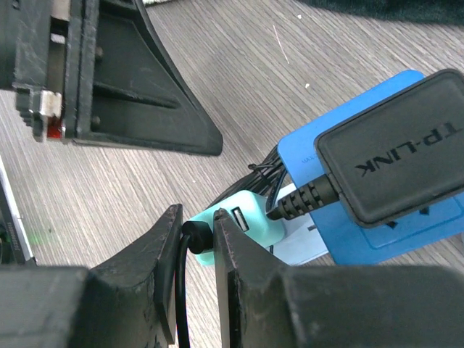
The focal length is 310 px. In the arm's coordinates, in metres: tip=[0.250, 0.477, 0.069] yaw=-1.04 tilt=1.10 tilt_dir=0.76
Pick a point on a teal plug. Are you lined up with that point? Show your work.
Teal plug: pixel (245, 204)
Spot straight below the gripper: (197, 215)
Error right in the picture: about 0.021 m
Error up in the picture: about 0.005 m
Picture right, in the arm's axes = (cos(yaw), sin(yaw)) = (cos(-1.04), sin(-1.04)) = (0.506, -0.862)
Picture up, in the arm's axes = (-sin(yaw), cos(yaw)) = (0.862, 0.506)
Move = error right * picture right + error up * picture up = 0.021 * (0.506, -0.862) + 0.005 * (0.862, 0.506) = (0.015, -0.016) m
Target = tip + move = (0.250, 0.477) + (0.015, -0.016) = (0.265, 0.461) m
Length of the move = sqrt(0.015^2 + (-0.016)^2) = 0.022 m
Lined up (within 0.02 m)? 0.022 >= 0.02, so no
